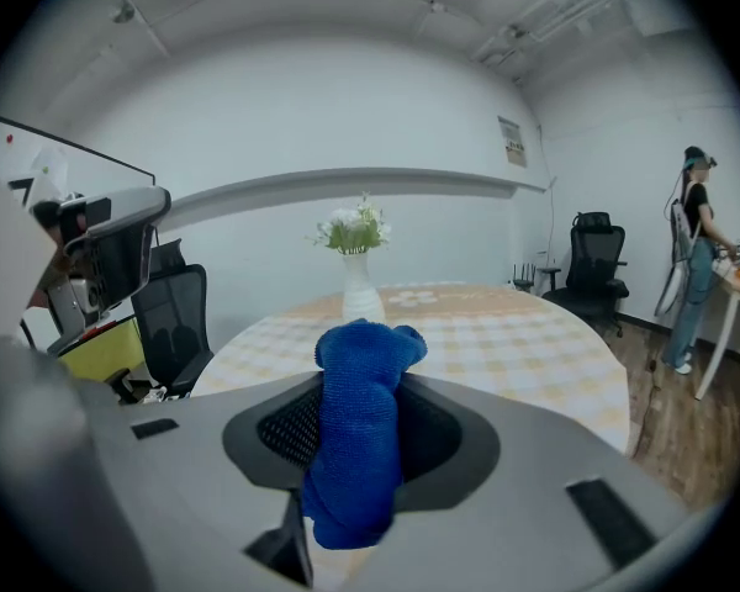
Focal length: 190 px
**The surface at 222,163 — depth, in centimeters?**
82.3 cm

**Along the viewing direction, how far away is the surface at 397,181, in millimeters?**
1310 mm

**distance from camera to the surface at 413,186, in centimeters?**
135.1 cm

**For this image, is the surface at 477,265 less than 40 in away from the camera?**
No

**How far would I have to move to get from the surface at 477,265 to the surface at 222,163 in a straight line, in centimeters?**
226.2 cm

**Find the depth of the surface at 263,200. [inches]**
43.1 in

